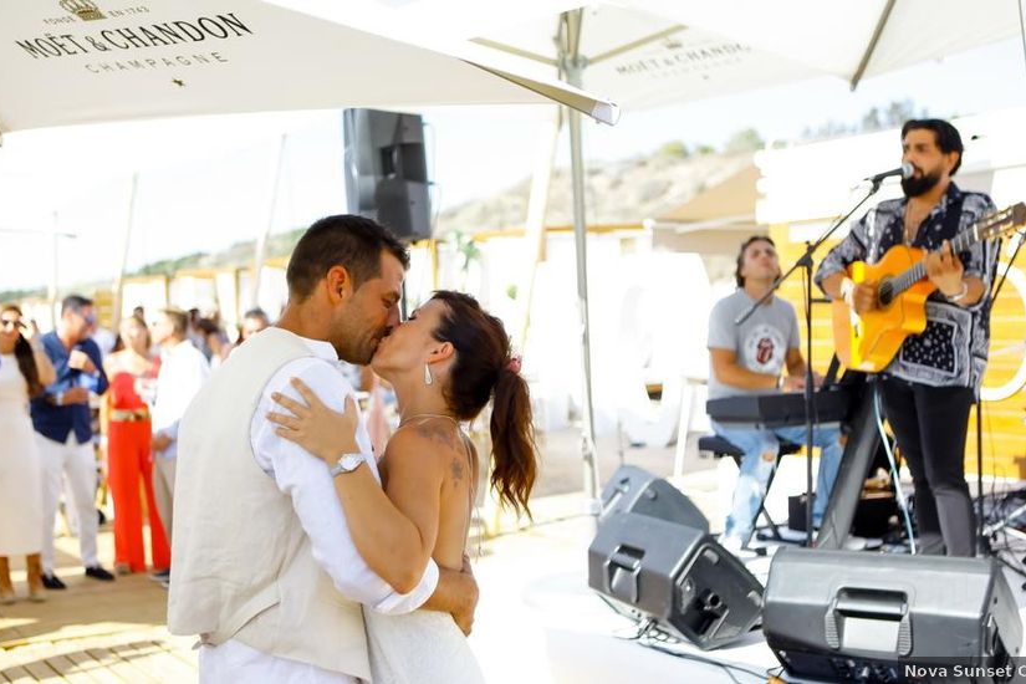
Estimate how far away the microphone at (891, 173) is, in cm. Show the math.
Edge pixels: (864, 180), (914, 169)
Real span parallel to the image plane ≈ 20.5 cm
Apparent span = √((914 − 864)² + (180 − 169)²) = 51 px
Focal length ≈ 1150 px
Distance from the camera = focal length × real span ÷ apparent span = 1150 × 20.5 ÷ 51 = 462.3 cm
